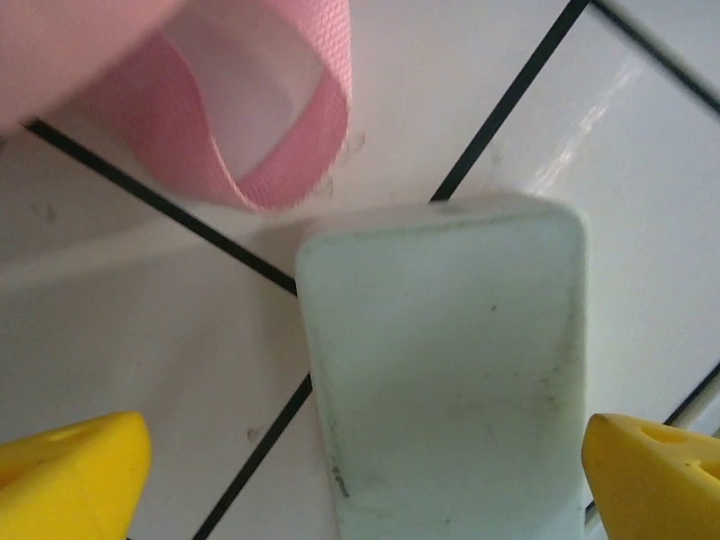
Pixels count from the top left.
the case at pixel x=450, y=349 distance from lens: 9.9 cm
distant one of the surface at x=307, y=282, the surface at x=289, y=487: the surface at x=289, y=487
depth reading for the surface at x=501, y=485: 11.0 cm
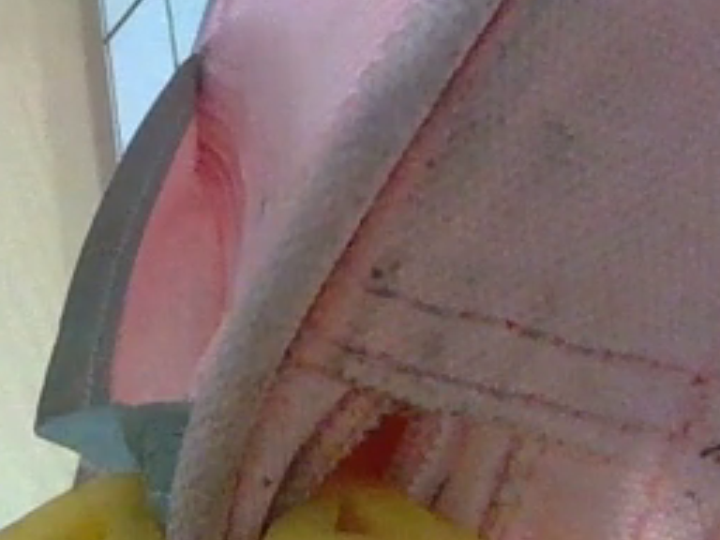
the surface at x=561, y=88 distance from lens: 8.4 cm
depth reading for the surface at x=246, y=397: 7.7 cm
